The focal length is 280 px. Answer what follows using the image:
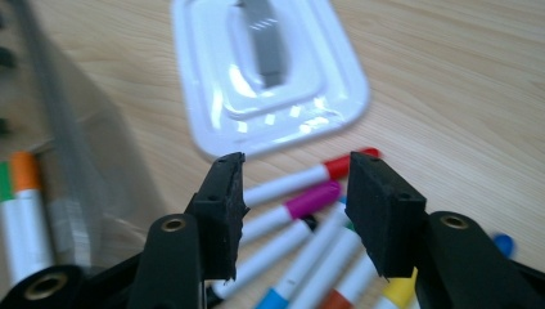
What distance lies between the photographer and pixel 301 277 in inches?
7.86

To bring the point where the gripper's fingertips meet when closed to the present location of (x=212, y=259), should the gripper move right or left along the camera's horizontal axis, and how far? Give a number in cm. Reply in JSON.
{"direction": "left", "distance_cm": 2.5}

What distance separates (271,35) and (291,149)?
10.4 centimetres

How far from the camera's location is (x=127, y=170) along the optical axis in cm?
26.4

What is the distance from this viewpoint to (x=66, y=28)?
0.356 meters

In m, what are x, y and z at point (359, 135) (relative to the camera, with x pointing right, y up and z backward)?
(0.077, 0.016, -0.247)

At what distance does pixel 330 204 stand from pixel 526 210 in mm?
144

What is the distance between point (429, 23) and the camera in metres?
0.282

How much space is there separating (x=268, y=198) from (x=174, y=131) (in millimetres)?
118

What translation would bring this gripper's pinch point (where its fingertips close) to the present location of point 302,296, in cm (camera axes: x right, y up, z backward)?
(1.3, -9.3, -8.3)

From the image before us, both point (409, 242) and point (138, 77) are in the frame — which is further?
point (138, 77)

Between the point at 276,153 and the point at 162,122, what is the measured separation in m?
0.122

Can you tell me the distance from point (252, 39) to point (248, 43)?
4.3cm

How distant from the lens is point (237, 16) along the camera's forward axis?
1.011ft

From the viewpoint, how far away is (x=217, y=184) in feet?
0.267

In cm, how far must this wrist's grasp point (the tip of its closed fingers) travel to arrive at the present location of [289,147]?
13.8

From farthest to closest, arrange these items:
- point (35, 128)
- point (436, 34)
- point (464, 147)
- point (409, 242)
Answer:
point (35, 128) → point (436, 34) → point (464, 147) → point (409, 242)

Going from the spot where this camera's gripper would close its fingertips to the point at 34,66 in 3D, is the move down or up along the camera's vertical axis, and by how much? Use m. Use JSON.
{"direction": "up", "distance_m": 0.053}

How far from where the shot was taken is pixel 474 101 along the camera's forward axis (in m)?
0.245

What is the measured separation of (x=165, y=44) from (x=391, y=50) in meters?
0.246

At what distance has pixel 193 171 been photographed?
25.5 centimetres

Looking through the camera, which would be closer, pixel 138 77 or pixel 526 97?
pixel 526 97

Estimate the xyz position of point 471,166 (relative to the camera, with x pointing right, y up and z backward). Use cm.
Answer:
(16.1, -1.0, -22.5)

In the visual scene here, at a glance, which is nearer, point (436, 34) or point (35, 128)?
point (436, 34)

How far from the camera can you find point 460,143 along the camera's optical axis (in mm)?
233

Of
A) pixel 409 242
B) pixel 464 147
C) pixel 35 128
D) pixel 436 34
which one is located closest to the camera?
pixel 409 242

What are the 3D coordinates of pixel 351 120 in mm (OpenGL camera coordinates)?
(69, 30, -243)
